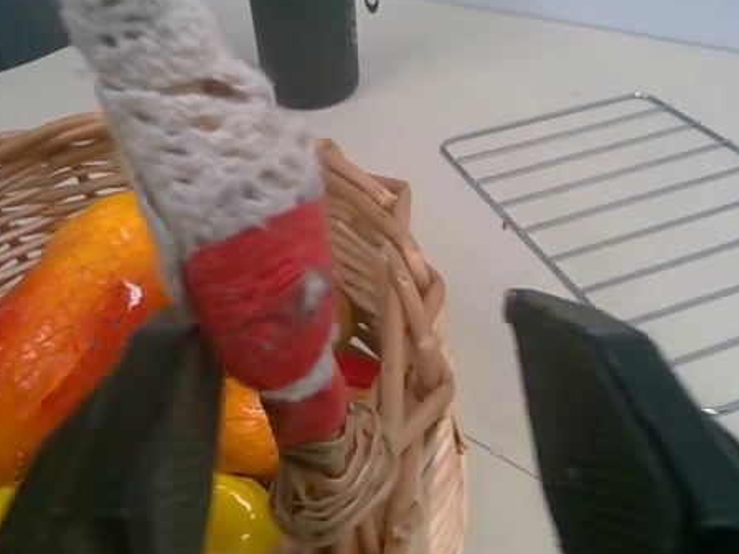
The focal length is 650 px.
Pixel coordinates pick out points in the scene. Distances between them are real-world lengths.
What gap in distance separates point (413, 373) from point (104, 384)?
7.2 cm

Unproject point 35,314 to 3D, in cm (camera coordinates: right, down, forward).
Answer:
(-8.9, 1.0, 16.7)

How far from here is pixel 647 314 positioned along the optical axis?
29.2 centimetres

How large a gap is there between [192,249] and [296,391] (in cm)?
2.2

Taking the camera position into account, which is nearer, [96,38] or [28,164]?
[96,38]

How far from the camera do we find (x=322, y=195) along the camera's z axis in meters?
0.08

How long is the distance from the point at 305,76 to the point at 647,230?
0.26 metres

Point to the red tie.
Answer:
[268, 307]

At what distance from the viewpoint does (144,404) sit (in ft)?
0.23

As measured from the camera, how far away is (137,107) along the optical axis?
6.7 centimetres

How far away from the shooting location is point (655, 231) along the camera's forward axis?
0.34 m

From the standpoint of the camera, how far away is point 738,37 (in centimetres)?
49.1

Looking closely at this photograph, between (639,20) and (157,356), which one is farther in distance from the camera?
(639,20)

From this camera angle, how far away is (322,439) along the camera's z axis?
0.290 ft

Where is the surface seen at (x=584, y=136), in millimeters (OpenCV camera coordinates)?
(137, -90, 424)

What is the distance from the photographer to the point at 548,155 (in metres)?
0.41

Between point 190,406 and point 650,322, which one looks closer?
point 190,406

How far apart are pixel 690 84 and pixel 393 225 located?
384 mm
